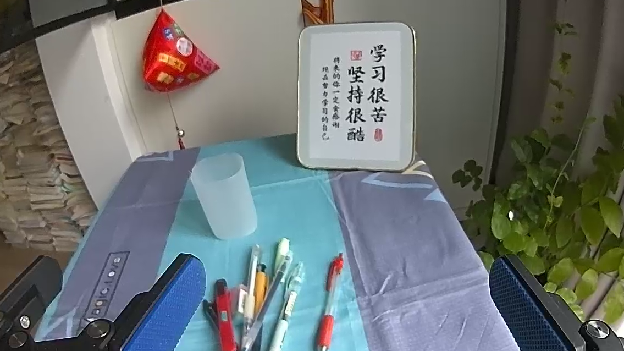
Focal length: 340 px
Give an estimate of the distance between the red pyramid ornament @ (175, 63) and the translucent white cup @ (220, 185). Roughly is fine.
=> It's about 17 in.
